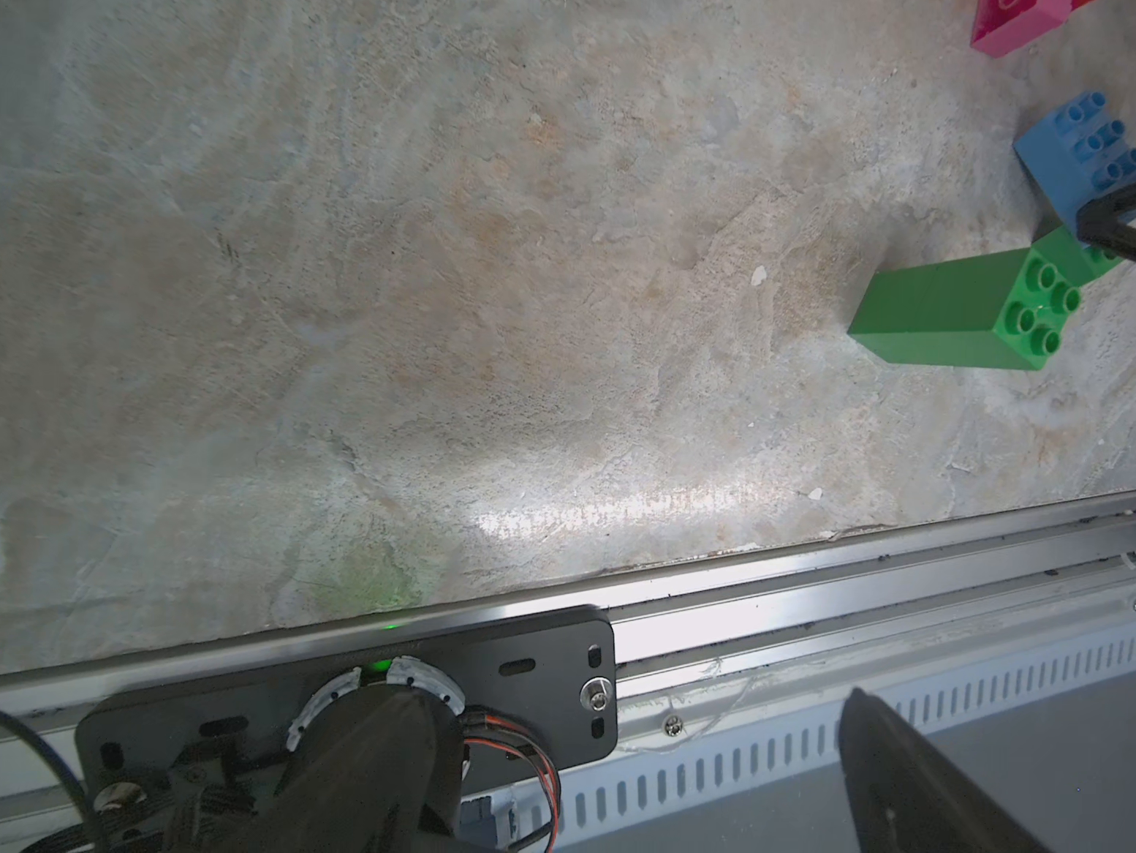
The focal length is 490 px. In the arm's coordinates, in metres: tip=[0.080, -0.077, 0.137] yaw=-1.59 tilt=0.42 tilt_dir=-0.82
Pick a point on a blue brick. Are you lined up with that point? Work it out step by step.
Blue brick: at (1080, 158)
Where the gripper would land: (548, 505)
Gap right in the picture: about 0.266 m
Gap up in the picture: about 0.149 m
Picture right, in the arm's axes = (cos(yaw), sin(yaw)) = (cos(-1.59), sin(-1.59)) = (-0.019, -1.000)
Picture up, in the arm's axes = (-sin(yaw), cos(yaw)) = (1.000, -0.019)
Move = gap right * picture right + gap up * picture up = 0.266 * (-0.019, -1.000) + 0.149 * (1.000, -0.019) = (0.144, -0.269) m
Goal = tip + move = (0.080, -0.077) + (0.144, -0.269) = (0.224, -0.346) m
Length of the move = sqrt(0.144^2 + (-0.269)^2) = 0.305 m
Lined up (within 0.02 m)? 0.305 >= 0.02, so no
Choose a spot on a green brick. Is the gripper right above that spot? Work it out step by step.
Green brick: at (1072, 252)
Where the gripper would land: (548, 505)
Gap right in the picture: about 0.279 m
Gap up in the picture: about 0.109 m
Picture right, in the arm's axes = (cos(yaw), sin(yaw)) = (cos(-1.59), sin(-1.59)) = (-0.019, -1.000)
Picture up, in the arm's axes = (-sin(yaw), cos(yaw)) = (1.000, -0.019)
Move = gap right * picture right + gap up * picture up = 0.279 * (-0.019, -1.000) + 0.109 * (1.000, -0.019) = (0.104, -0.281) m
Goal = tip + move = (0.080, -0.077) + (0.104, -0.281) = (0.184, -0.358) m
Length of the move = sqrt(0.104^2 + (-0.281)^2) = 0.300 m
Lined up (within 0.02 m)? 0.300 >= 0.02, so no
